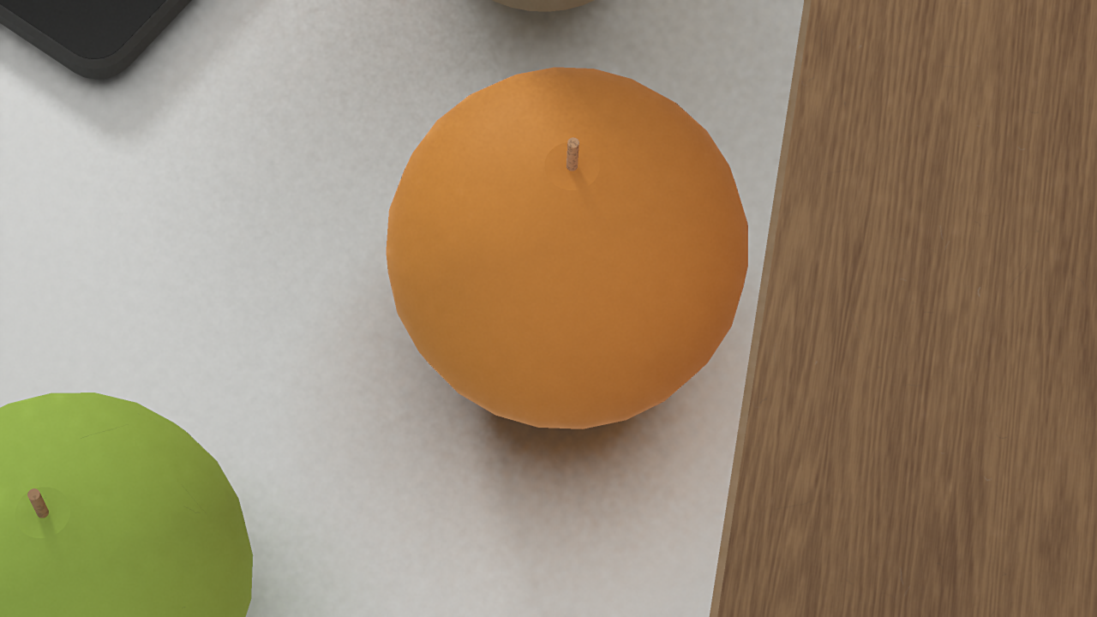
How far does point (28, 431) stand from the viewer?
19.19 inches

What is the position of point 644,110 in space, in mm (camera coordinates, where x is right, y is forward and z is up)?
(22, 520, 44)

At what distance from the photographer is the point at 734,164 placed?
1.958ft

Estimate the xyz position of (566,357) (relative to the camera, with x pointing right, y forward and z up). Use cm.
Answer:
(0.4, 50.8, -1.1)

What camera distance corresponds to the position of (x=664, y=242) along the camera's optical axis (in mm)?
506

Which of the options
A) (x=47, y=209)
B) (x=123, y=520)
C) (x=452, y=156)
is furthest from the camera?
(x=47, y=209)

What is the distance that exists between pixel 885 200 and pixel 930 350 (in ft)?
0.353

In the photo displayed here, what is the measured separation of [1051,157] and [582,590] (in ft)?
3.344

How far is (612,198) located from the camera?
19.86 inches

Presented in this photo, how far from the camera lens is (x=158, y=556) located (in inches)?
18.81

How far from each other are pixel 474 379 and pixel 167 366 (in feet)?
0.297

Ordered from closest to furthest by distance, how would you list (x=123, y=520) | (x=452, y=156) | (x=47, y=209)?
(x=123, y=520), (x=452, y=156), (x=47, y=209)

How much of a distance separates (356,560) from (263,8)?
0.157 meters

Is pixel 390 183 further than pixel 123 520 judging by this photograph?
Yes

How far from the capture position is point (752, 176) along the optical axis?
596 mm

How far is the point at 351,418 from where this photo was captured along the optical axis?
56.4 cm

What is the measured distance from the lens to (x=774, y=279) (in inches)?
57.39

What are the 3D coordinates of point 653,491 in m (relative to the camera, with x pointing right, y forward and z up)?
(0.025, 0.557, -0.044)

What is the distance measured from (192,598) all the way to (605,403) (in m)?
0.103

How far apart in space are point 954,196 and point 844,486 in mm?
216

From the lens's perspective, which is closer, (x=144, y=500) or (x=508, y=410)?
(x=144, y=500)

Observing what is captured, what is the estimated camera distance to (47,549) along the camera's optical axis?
472 millimetres

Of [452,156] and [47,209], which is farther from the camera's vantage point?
[47,209]
